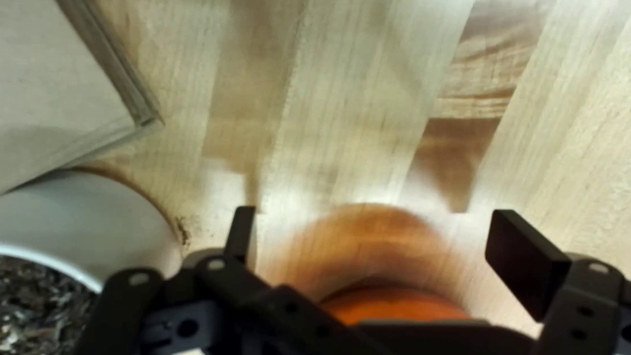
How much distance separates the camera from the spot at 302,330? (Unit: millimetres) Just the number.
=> 84
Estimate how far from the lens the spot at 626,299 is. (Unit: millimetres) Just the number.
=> 115
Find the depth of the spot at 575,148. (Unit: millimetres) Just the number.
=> 166
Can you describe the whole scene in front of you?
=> I'm looking down at a light wooden surface made of strips, with a few darker patches. On the left is a white round container holding dark, shredded-looking material, with a flat greyish object with layered edges above it. My black gripper fingers are at the bottom, with a rounded orange object partly visible between them.
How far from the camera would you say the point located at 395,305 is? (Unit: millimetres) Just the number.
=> 175
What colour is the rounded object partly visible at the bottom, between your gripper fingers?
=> Orange
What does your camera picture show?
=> It shows a wooden surface with a white container of dark shredded material, a flat greyish object and a rounded orange object near my black gripper.
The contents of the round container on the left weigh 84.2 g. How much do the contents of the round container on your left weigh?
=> 84.2 g
